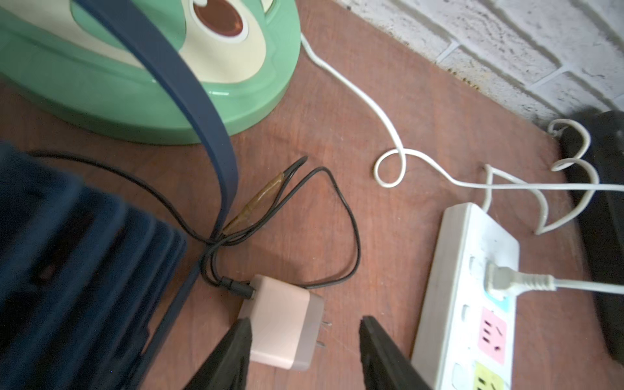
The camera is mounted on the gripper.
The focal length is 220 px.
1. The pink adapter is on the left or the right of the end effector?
left
